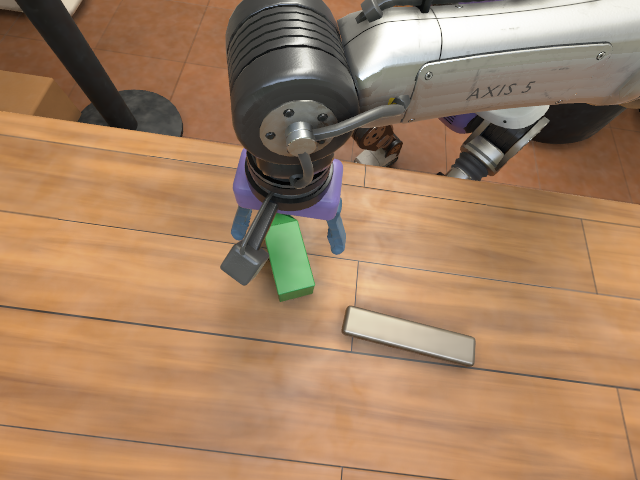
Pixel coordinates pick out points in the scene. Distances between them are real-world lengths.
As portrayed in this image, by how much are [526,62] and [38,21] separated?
4.063 ft

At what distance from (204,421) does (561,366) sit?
0.481 meters

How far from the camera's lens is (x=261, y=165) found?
8.40 inches

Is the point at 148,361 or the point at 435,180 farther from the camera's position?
the point at 435,180

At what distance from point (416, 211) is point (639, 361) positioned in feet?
1.232

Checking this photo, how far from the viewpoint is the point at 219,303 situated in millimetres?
445

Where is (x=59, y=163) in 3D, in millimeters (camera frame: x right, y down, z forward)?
(-409, -120, 507)

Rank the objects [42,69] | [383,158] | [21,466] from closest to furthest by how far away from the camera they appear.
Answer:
1. [21,466]
2. [383,158]
3. [42,69]

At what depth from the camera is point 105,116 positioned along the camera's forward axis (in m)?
1.215

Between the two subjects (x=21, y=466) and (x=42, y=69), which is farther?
(x=42, y=69)

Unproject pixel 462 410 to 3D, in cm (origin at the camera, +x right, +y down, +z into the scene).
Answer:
(18.4, 22.1, 41.8)

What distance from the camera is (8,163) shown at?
0.500 m

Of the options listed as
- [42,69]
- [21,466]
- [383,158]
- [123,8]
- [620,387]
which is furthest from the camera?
[123,8]

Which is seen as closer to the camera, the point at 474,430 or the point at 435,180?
the point at 474,430

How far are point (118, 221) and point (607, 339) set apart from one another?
0.736 m

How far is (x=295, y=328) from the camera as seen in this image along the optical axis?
1.446ft

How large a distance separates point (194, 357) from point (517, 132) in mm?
917

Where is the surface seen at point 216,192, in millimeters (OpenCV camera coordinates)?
(-163, -75, 509)

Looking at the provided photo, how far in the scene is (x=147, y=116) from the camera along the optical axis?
1.363 meters

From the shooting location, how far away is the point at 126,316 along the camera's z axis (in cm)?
43.0

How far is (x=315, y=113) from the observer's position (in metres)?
0.160

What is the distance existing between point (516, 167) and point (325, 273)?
4.491 ft

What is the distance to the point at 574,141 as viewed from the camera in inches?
58.56
